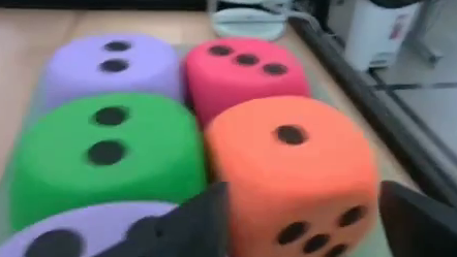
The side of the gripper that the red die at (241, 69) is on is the left.
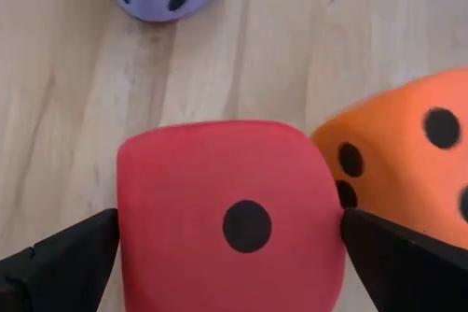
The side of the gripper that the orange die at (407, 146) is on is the right.
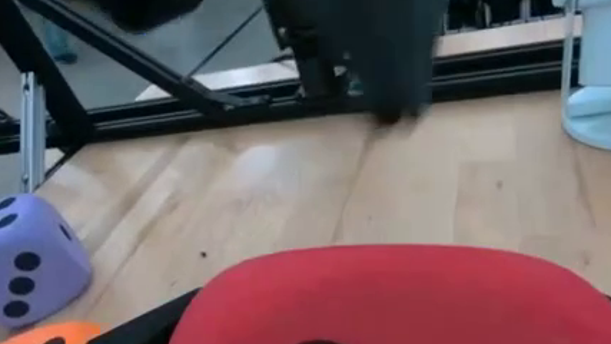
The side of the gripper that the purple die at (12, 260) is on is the left.
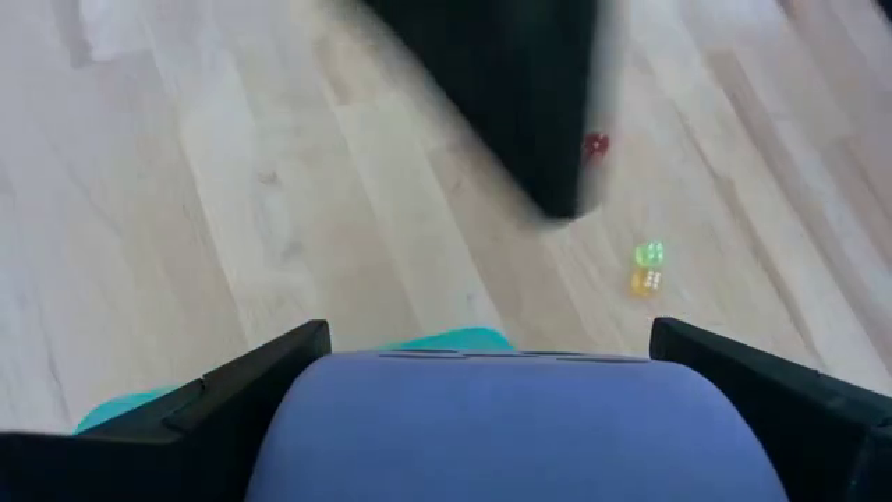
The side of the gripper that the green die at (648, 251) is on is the right.
